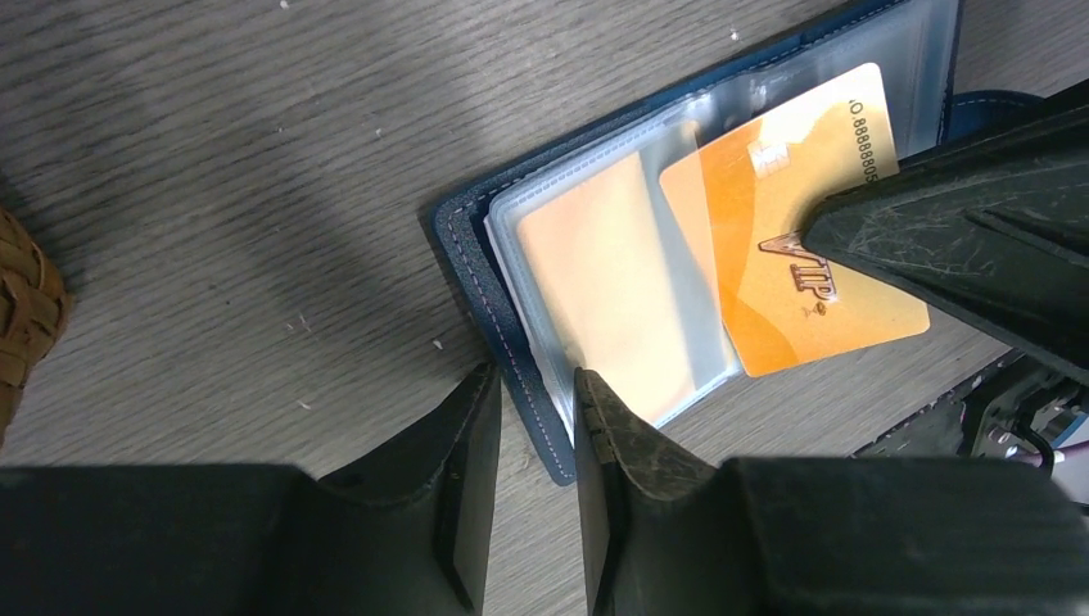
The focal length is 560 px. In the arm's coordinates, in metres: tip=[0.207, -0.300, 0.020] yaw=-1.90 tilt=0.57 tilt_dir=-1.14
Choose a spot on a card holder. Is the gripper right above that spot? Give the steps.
Card holder: at (894, 32)
Where the gripper would land: (531, 376)
Error right in the picture ~ 0.104 m
Error up in the picture ~ 0.083 m
Picture right, in the arm's axes = (cos(yaw), sin(yaw)) = (cos(-1.90), sin(-1.90)) = (-0.323, -0.946)
Picture up, in the arm's axes = (-sin(yaw), cos(yaw)) = (0.946, -0.323)
Move = error right * picture right + error up * picture up = 0.104 * (-0.323, -0.946) + 0.083 * (0.946, -0.323) = (0.045, -0.125) m
Goal = tip + move = (0.207, -0.300) + (0.045, -0.125) = (0.252, -0.425) m
Length of the move = sqrt(0.045**2 + (-0.125)**2) = 0.133 m
Lined up (within 0.02 m)? 0.133 >= 0.02, so no
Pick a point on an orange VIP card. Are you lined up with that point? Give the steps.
Orange VIP card: at (807, 311)
Where the gripper would land: (531, 376)
Error right in the picture ~ 0.080 m
Error up in the picture ~ 0.010 m
Picture right, in the arm's axes = (cos(yaw), sin(yaw)) = (cos(-1.90), sin(-1.90)) = (-0.323, -0.946)
Picture up, in the arm's axes = (-sin(yaw), cos(yaw)) = (0.946, -0.323)
Move = error right * picture right + error up * picture up = 0.080 * (-0.323, -0.946) + 0.010 * (0.946, -0.323) = (-0.016, -0.079) m
Goal = tip + move = (0.207, -0.300) + (-0.016, -0.079) = (0.191, -0.379) m
Length of the move = sqrt((-0.016)**2 + (-0.079)**2) = 0.081 m
Lined up (within 0.02 m)? 0.081 >= 0.02, so no
